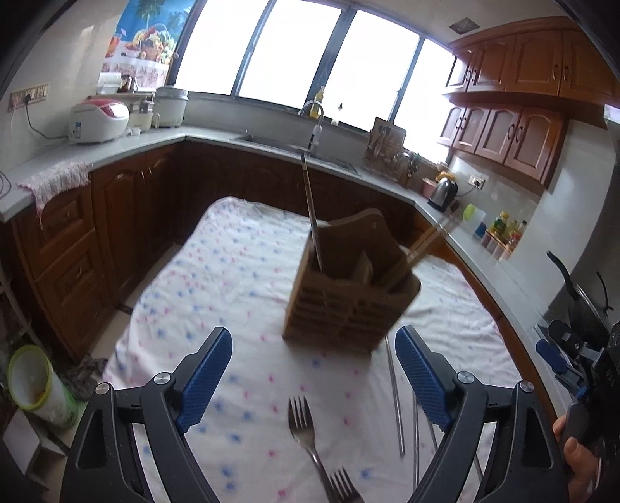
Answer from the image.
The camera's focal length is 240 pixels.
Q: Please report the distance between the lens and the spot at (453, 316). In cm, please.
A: 47.9 cm.
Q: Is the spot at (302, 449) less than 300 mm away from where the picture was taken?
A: Yep.
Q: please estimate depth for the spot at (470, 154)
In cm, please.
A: 121.5 cm.
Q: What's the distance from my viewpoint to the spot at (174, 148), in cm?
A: 100.8 cm.
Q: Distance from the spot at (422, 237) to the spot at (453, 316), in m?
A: 0.733 m.
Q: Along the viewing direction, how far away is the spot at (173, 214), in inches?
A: 51.8 in.
